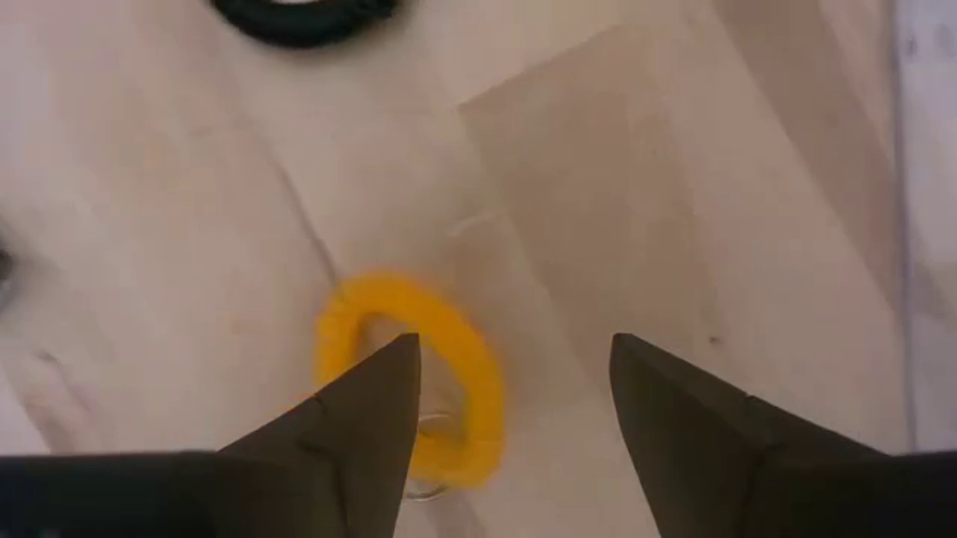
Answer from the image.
How would you describe where the black spring keychain at <317, 23> is, relative to the fingers, on all three gripper axes? 50 mm left, 72 mm up, 39 mm forward
